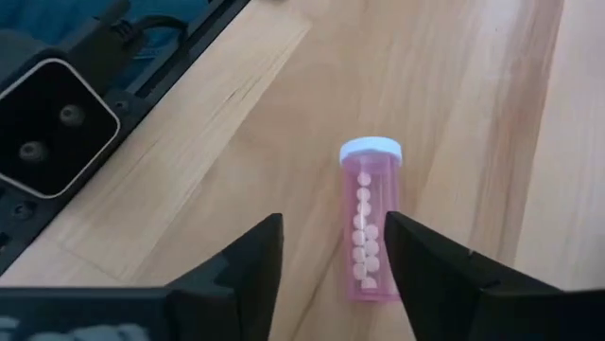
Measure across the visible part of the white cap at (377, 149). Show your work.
Real size ≈ 2.5 cm
Opposite edges: (340, 149), (401, 149)
Apparent size = 401 − 340 = 61 px
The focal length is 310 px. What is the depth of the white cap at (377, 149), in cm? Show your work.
Depth = focal length × real size / apparent size = 310 × 2.5 / 61 = 12.7 cm
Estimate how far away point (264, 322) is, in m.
0.079
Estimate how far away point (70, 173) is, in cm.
12.2
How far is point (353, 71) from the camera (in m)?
0.173
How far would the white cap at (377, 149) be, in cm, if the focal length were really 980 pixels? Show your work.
Depth = focal length × real size / apparent size = 980 × 2.5 / 61 = 40.2 cm
